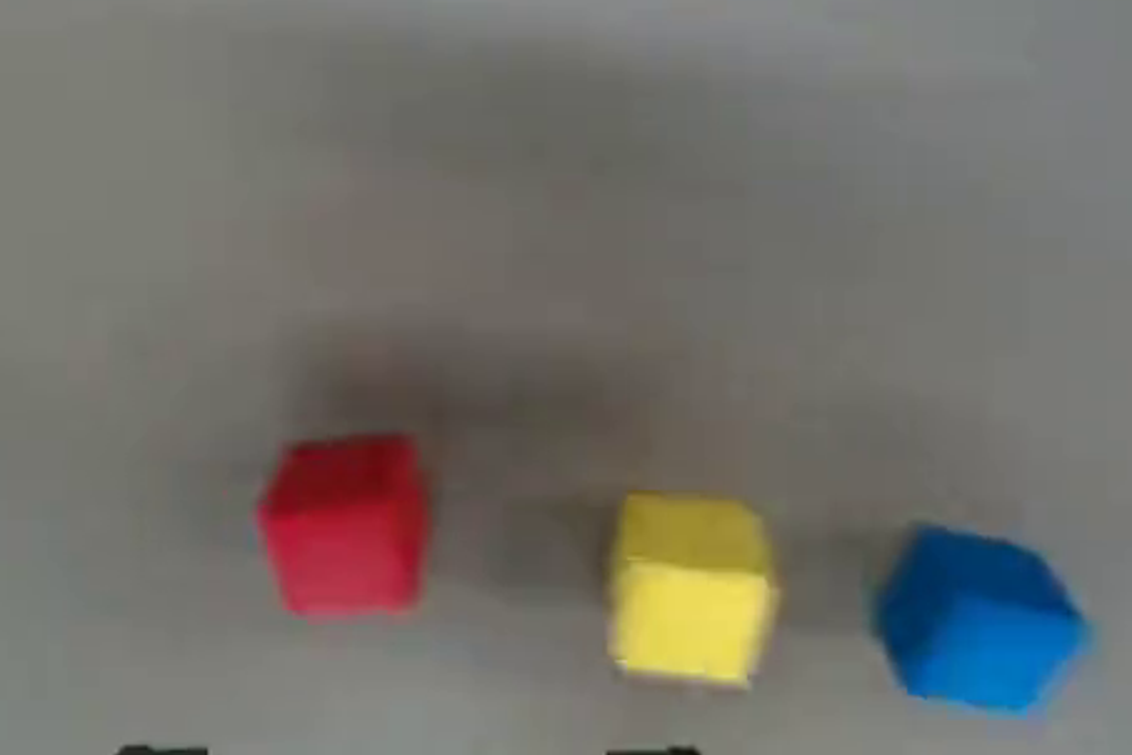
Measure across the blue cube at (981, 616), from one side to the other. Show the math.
True size ≈ 6.7 cm
Edges: (962, 705), (998, 539)
Apparent size = √((998 − 962)² + (705 − 539)²) = 170 px
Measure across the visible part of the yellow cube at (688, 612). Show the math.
True size ≈ 7.0 cm
Edges: (680, 677), (704, 497)
Apparent size = √((704 − 680)² + (677 − 497)²) = 182 px
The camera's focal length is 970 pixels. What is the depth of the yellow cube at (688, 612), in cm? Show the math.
Depth = focal length × true size / apparent size = 970 × 7.0 / 182 = 37.3 cm
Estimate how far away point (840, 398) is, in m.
0.357
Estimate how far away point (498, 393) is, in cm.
36.5
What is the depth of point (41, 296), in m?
0.356
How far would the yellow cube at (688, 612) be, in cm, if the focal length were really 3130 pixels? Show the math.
Depth = focal length × true size / apparent size = 3130 × 7.0 / 182 = 120.4 cm
